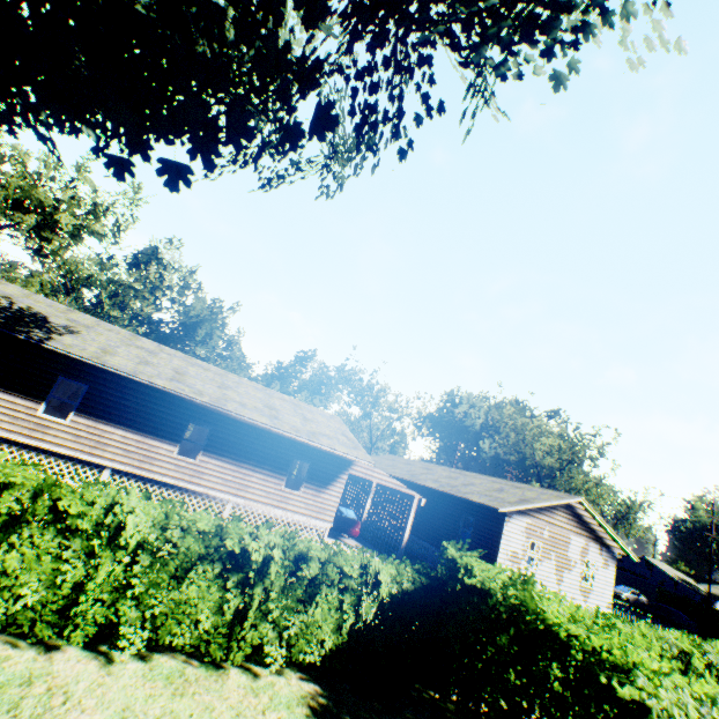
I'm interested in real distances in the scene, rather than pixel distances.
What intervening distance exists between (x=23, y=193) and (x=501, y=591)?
32939mm

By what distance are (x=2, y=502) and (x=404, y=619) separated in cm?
747

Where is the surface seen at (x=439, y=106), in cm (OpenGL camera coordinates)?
(130, 410, -598)

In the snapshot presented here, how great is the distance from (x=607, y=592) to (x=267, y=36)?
102 feet

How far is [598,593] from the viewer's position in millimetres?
22741

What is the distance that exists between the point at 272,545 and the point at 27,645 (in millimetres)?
3709

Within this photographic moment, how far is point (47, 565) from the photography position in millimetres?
5523

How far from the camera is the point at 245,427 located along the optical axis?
55.9 ft

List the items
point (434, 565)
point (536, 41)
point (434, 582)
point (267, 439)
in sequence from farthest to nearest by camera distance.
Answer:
point (434, 565), point (267, 439), point (434, 582), point (536, 41)

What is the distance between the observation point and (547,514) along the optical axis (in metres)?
21.5

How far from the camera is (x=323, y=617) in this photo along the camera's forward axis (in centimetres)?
726

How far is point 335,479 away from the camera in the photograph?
18.7 metres

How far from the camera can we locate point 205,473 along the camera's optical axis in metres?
16.1

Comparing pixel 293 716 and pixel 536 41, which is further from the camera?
pixel 536 41

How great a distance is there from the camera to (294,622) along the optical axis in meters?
7.12

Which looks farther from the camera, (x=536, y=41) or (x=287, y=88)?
(x=287, y=88)

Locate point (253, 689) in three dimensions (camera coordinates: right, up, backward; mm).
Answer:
(-1789, -5570, -6269)

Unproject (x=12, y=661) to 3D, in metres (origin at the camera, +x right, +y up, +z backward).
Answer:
(-4.79, -4.17, -5.09)

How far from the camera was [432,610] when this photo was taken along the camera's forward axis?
8.38 metres

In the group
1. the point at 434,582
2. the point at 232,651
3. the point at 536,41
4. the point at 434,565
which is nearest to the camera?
the point at 536,41

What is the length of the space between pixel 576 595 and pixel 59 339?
2924 cm

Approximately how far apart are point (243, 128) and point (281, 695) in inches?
412

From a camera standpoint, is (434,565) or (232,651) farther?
(434,565)
